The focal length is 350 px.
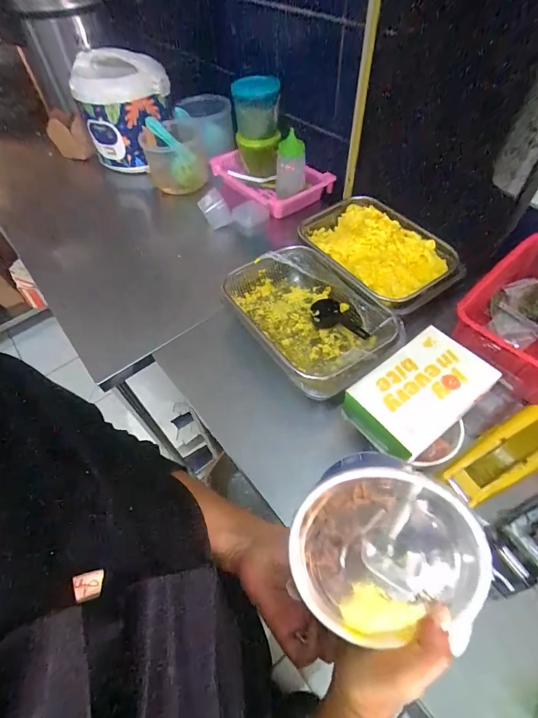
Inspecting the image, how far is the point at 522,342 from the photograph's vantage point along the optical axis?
24.71 inches

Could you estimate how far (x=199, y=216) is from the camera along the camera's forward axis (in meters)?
1.128

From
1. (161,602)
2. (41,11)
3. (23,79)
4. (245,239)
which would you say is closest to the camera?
(161,602)

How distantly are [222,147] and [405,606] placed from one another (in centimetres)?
129.5

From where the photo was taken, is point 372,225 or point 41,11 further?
point 41,11

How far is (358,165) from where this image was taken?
31.00 inches

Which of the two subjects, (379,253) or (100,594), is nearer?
(100,594)

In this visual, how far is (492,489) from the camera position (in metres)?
0.454

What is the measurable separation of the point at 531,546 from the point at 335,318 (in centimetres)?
42.4

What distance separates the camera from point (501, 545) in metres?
0.402

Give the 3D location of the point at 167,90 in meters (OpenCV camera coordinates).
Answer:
(-0.271, -0.715, 0.940)

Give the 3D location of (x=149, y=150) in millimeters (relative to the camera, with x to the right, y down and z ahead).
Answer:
(-343, -599, 1015)

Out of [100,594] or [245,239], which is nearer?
[100,594]

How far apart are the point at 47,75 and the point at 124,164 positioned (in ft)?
2.682

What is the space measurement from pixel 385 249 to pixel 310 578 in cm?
63.4

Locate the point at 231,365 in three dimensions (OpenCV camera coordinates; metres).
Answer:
(-0.078, 0.013, 0.725)

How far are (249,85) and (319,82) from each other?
0.187 metres

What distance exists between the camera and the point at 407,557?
0.771 feet

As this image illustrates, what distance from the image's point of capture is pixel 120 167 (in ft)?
3.678

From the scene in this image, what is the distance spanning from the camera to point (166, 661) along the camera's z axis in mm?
200

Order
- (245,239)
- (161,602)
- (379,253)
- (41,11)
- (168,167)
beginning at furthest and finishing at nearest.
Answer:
1. (41,11)
2. (168,167)
3. (245,239)
4. (379,253)
5. (161,602)

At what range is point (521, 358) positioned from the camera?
1.745 feet

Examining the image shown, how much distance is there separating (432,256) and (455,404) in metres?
0.384
